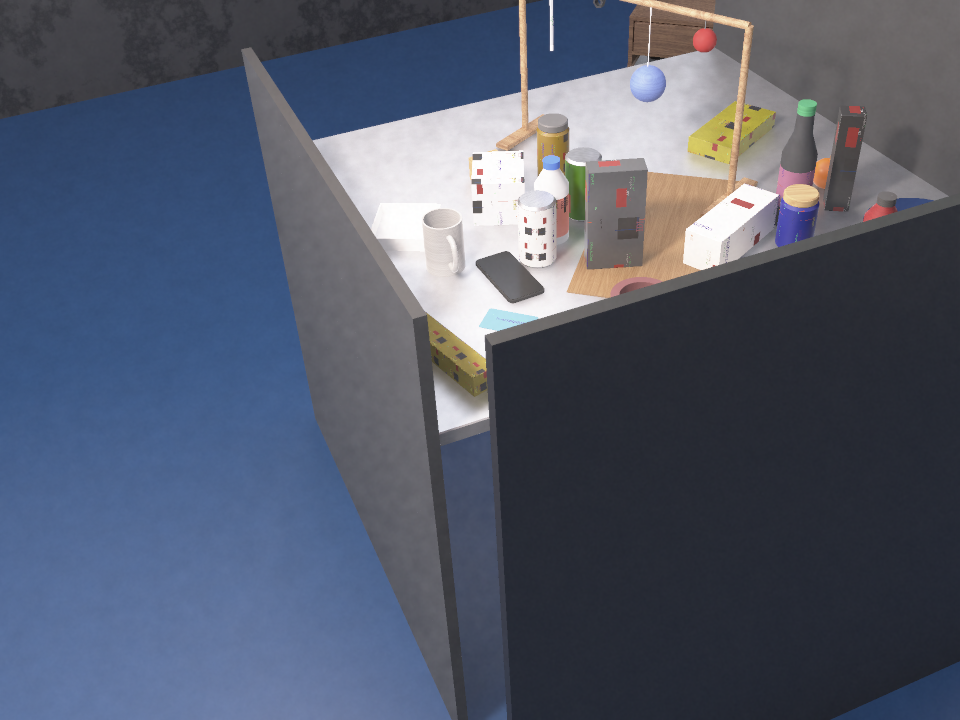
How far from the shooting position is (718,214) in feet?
5.925

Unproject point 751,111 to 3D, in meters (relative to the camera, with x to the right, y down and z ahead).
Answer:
(0.563, -0.515, 2.179)

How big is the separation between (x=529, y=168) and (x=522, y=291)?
43.6 centimetres

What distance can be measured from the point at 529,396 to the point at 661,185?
39.02 inches

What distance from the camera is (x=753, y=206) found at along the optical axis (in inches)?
71.68

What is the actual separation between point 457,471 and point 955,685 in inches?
45.54

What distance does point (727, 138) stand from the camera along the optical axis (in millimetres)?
2093

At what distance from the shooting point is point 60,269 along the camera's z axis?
10.914ft

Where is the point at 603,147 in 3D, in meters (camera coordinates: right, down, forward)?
(0.254, -0.438, 2.164)

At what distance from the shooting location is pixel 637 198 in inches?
68.23

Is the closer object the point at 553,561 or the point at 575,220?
the point at 553,561

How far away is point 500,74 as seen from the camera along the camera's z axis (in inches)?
169.28

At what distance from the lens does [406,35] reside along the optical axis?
4668mm

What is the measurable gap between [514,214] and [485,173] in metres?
0.092

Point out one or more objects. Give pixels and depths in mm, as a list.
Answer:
- tray (401, 225): 1961 mm
- bottle (799, 152): 1798 mm

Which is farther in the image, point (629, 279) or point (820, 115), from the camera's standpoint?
point (820, 115)

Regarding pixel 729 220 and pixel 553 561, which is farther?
pixel 729 220

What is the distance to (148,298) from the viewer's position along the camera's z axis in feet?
10.424
